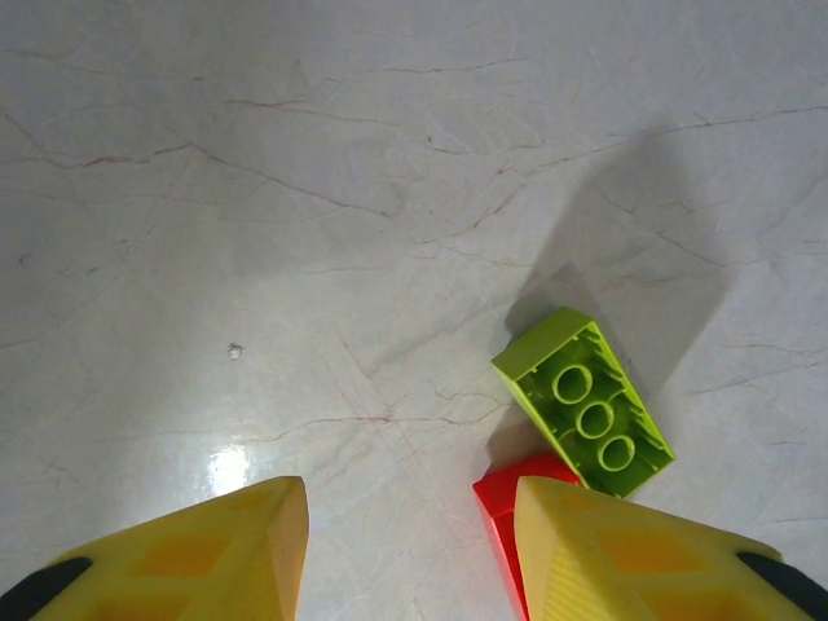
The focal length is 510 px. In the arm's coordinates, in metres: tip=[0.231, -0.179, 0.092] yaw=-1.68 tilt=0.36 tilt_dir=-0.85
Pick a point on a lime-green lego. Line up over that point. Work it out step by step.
Lime-green lego: at (585, 403)
Going straight down, the gripper lands at: (351, 378)
Gap right in the picture ≈ 0.072 m
Gap up in the picture ≈ -0.007 m
Picture right, in the arm's axes = (cos(yaw), sin(yaw)) = (cos(-1.68), sin(-1.68)) = (-0.109, -0.994)
Picture up, in the arm's axes = (-sin(yaw), cos(yaw)) = (0.994, -0.109)
Move = gap right · picture right + gap up · picture up = 0.072 · (-0.109, -0.994) + (-0.007) · (0.994, -0.109) = (-0.015, -0.071) m
Goal = tip + move = (0.231, -0.179) + (-0.015, -0.071) = (0.216, -0.250) m
Length of the move = √((-0.015)² + (-0.071)²) = 0.073 m
Already lined up (within 0.02 m)? 0.073 ≥ 0.02, so no
